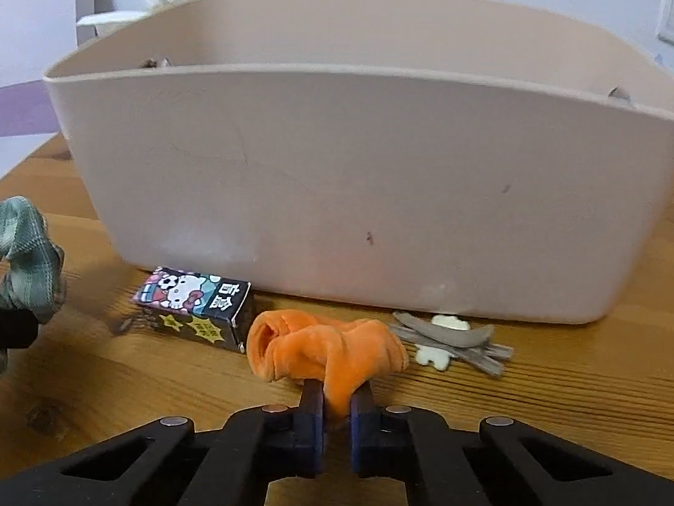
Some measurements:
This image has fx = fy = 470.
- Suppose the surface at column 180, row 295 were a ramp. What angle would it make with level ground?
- approx. 3 deg
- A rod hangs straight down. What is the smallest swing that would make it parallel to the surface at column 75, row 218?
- approx. 90 deg
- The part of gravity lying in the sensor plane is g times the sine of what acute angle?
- approx. 50 deg
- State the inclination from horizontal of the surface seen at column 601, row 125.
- approx. 88 deg
